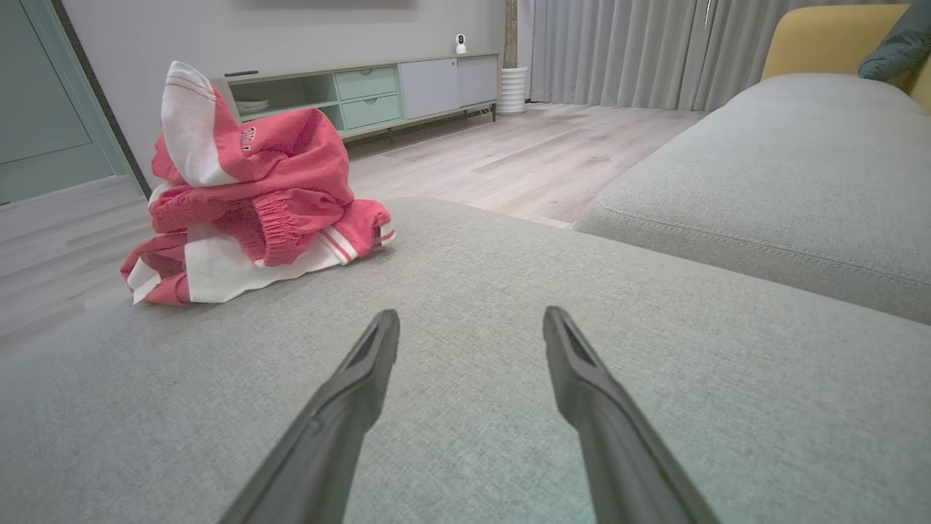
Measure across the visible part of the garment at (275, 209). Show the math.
Real span: about 19.5 cm
Edges: (162, 183), (392, 237)
Apparent span = sqrt((392 - 162)^2 + (237 - 183)^2) = 236 px
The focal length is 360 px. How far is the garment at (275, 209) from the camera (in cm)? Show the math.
Depth = focal length * real span / apparent span = 360 * 19.5 / 236 = 29.7 cm
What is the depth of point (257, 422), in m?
0.178
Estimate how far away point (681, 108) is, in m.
2.998
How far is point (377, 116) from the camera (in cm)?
217.8
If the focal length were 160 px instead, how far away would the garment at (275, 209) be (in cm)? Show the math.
Depth = focal length * real span / apparent span = 160 * 19.5 / 236 = 13.2 cm
